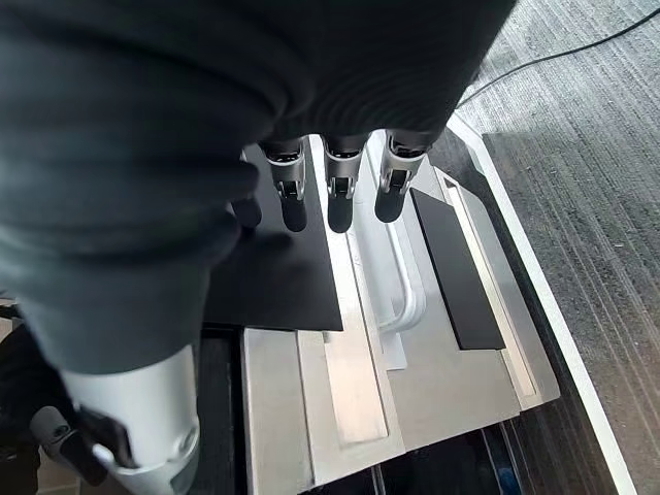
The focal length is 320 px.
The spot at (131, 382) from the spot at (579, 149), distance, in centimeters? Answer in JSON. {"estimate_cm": 85.3}
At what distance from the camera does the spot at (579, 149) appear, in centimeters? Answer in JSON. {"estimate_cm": 64.9}
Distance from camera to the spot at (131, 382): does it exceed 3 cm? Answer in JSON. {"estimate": true}
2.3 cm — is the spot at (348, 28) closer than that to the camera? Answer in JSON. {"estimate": false}
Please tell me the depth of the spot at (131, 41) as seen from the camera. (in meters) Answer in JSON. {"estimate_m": 0.041}
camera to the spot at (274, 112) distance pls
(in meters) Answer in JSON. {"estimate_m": 0.061}
